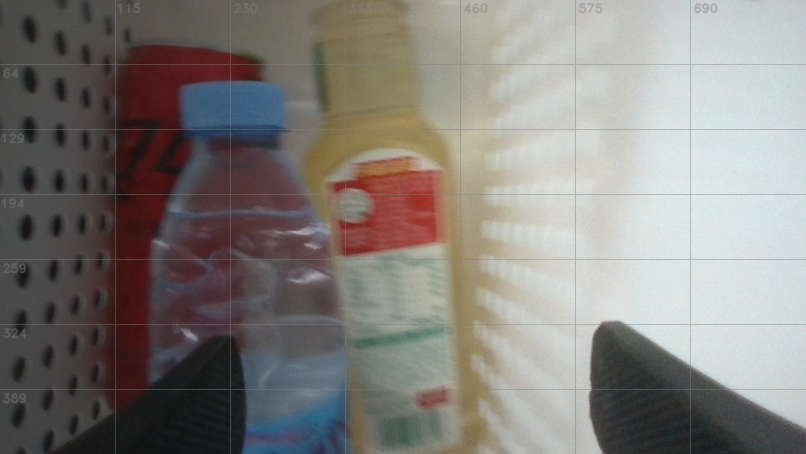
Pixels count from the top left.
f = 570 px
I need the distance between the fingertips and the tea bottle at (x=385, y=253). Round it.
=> Distance from the claw tips to the tea bottle at (x=385, y=253) is estimated at 10 cm.
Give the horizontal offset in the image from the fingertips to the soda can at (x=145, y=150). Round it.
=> Measured sideways from the fingers, the position of the soda can at (x=145, y=150) is 10 cm left.
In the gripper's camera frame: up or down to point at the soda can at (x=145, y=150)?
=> In my own camera frame, to point at the soda can at (x=145, y=150) I have to go up.
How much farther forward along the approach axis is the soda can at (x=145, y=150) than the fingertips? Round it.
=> The remaining forward travel before the fingers are even with the soda can at (x=145, y=150) is 12 cm.
